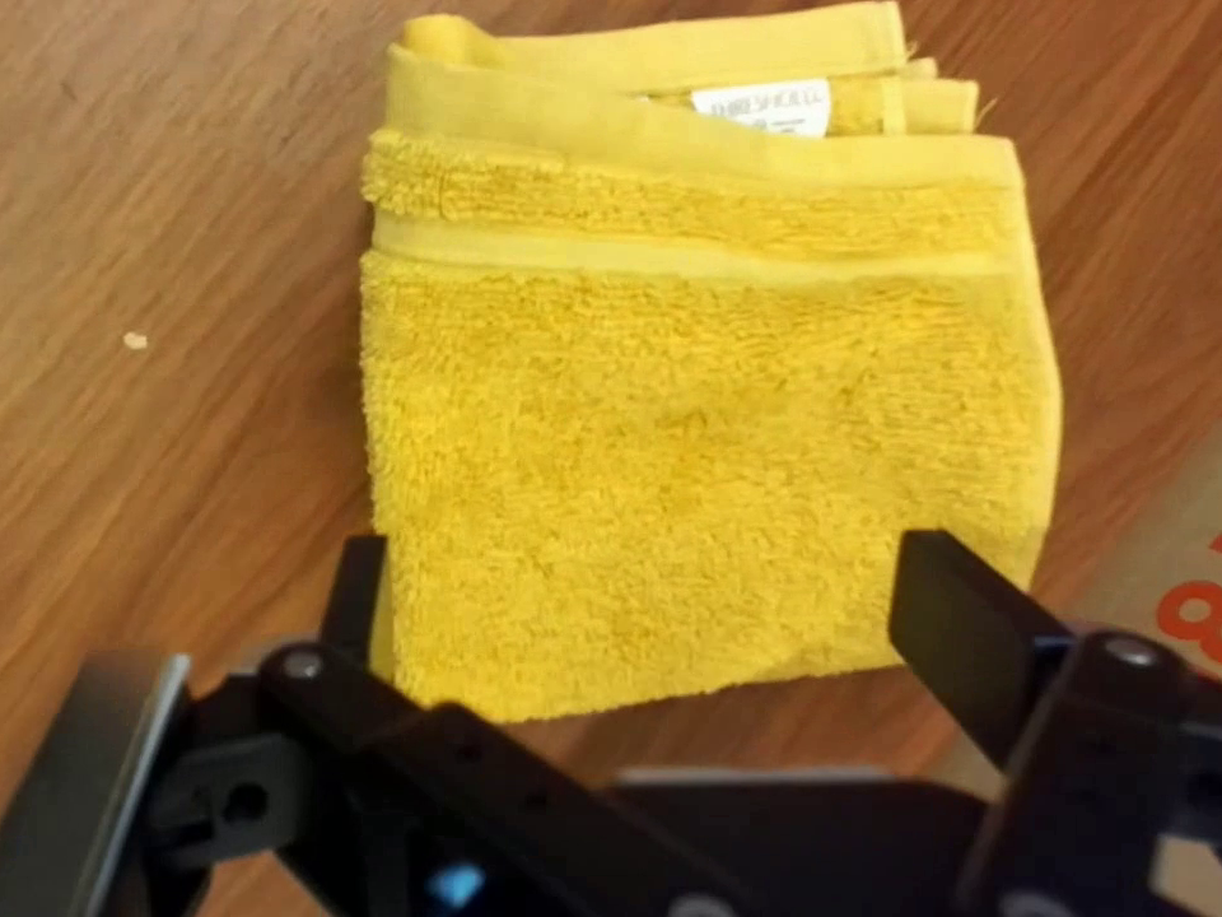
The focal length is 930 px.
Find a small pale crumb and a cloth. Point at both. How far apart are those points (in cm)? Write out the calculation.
Small pale crumb: pixel (134, 340), depth ≈ 24.4 cm
Cloth: pixel (689, 406), depth ≈ 24.4 cm
Offset in the image plane ≈ 14.6 cm
Depth offset = 24.4 - 24.4 = 0.0 cm
Total distance = sqrt(offset in the image plane^2 + depth offset^2) = sqrt(14.6^2 + 0.0^2) = 14.6 cm
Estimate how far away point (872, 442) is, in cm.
25.0
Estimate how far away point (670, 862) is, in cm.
7.4
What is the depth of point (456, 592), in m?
0.250
